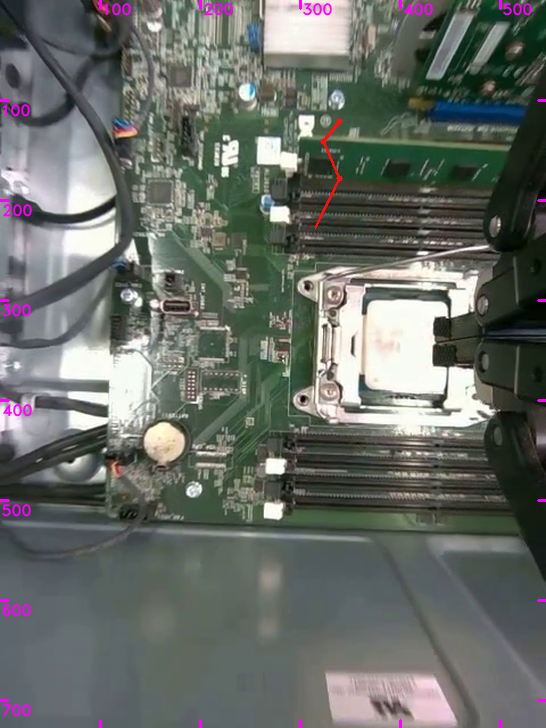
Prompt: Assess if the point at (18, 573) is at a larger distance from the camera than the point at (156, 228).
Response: No

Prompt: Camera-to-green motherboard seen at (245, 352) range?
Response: 22.2 cm

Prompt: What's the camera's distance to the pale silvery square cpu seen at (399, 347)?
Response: 21.3 cm

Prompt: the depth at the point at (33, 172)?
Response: 23.6 cm

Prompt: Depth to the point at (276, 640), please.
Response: 13.4 cm

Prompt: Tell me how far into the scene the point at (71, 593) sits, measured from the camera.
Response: 15.7 cm

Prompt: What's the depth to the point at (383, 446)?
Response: 21.9 cm

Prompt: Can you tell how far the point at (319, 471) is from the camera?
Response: 21.9 cm

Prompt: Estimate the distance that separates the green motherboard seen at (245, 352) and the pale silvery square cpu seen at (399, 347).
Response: 7.4 cm

